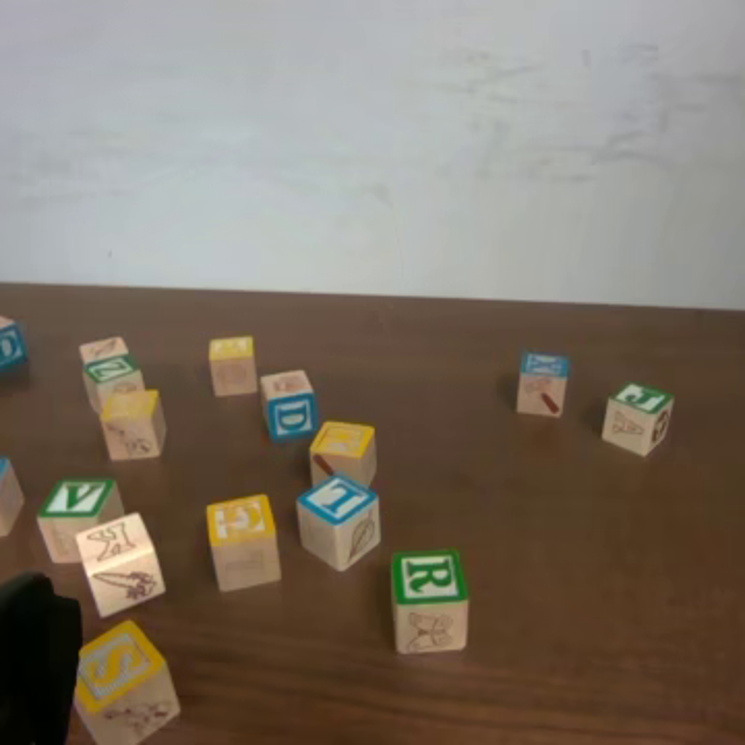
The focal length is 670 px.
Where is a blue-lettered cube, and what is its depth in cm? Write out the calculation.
Pixel: (340, 505)
Edge pixels: (339, 477), (339, 570)
Span in the image = 570 - 477 = 93 px
Physical span ≈ 4.6 cm
Distance from the camera = focal length × physical span / span in the image = 670 × 4.6 / 93 = 33.1 cm
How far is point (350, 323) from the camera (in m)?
0.593
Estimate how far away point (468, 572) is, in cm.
33.2
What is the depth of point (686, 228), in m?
0.582
